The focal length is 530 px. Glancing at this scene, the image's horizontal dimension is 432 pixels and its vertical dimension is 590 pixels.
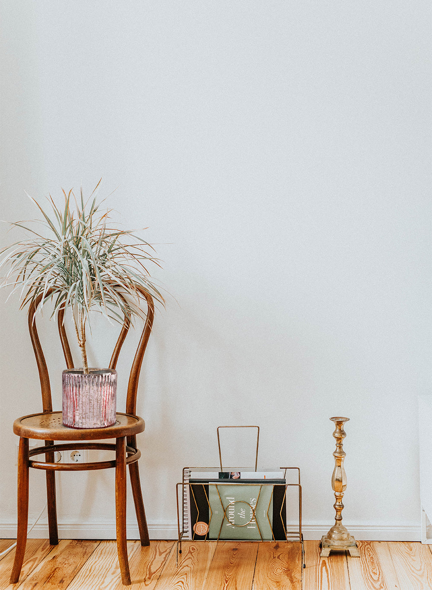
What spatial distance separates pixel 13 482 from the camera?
6.57 ft

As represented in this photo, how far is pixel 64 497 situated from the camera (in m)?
1.99

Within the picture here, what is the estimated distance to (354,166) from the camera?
6.30 feet

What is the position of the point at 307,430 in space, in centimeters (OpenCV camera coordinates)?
(33, 49, 194)

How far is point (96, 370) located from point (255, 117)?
1.06 meters

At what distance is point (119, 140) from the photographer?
1.98m

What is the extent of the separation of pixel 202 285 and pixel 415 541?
1.19 meters

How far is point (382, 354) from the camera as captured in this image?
192 centimetres

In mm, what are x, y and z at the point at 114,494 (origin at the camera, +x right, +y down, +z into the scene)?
(-376, 737, 1971)

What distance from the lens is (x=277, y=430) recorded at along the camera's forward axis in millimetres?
1946

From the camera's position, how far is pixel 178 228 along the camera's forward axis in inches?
77.4

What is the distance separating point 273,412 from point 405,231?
81 centimetres

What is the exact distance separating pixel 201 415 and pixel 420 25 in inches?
63.6

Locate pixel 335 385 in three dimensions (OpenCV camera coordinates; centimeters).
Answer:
(44, 33, 194)

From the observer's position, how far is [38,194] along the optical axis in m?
2.00

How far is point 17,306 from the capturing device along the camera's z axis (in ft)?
6.58

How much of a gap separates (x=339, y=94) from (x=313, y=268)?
2.08ft

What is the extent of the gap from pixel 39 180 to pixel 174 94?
1.96 feet
